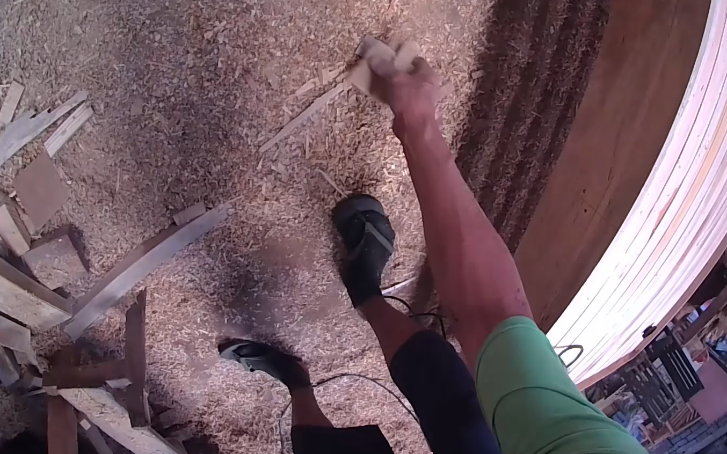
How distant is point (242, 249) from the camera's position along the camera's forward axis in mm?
645

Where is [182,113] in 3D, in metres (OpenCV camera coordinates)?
(-0.269, -0.157, 0.407)

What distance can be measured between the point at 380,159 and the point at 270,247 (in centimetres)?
29.1

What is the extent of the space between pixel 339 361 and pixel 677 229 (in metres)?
1.041

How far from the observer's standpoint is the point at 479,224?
13.33 inches

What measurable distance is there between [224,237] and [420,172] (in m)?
0.412

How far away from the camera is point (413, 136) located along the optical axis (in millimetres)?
385

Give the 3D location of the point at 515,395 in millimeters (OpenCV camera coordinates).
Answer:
(116, 138, 219)

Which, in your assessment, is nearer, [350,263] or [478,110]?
[478,110]

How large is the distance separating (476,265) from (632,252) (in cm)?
39.4

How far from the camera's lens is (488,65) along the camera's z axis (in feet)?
1.793

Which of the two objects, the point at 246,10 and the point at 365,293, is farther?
the point at 365,293

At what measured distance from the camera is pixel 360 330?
0.977 m

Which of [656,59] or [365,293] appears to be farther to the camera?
[365,293]

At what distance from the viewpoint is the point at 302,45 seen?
1.418 ft

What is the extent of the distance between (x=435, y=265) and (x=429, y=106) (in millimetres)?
196

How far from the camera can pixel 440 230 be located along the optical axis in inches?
14.41

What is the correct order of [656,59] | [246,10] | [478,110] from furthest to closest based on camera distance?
[478,110], [246,10], [656,59]

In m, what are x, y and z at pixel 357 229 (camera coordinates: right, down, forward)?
(-0.013, 0.005, 0.687)

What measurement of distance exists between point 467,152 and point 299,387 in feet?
2.455

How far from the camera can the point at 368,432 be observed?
0.647 meters

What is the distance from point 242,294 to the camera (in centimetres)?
72.5

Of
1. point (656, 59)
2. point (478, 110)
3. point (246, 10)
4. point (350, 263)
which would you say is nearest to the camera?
point (656, 59)
